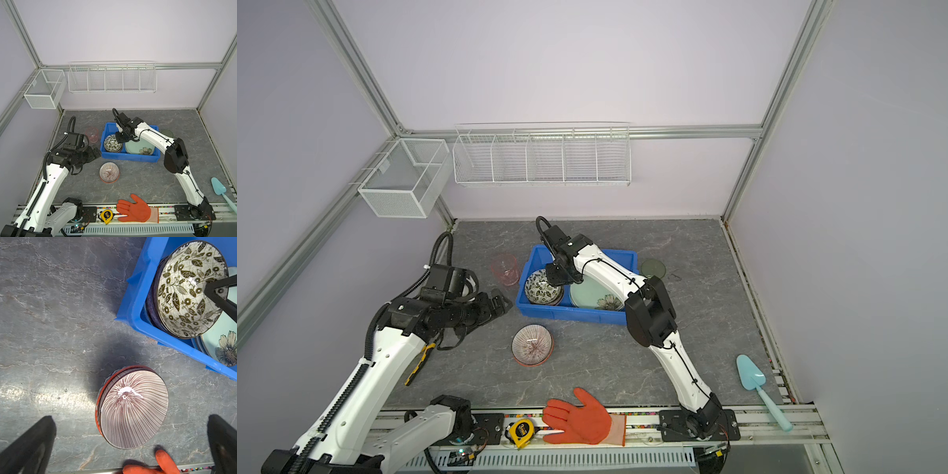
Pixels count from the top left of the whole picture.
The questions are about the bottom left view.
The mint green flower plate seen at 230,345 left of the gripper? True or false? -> false
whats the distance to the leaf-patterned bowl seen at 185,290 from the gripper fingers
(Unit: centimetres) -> I estimate 22.4 centimetres.
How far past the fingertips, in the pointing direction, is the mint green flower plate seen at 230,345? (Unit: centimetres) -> Something like 24.7 centimetres.
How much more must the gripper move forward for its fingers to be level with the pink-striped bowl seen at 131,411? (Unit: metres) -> Still 0.127 metres.
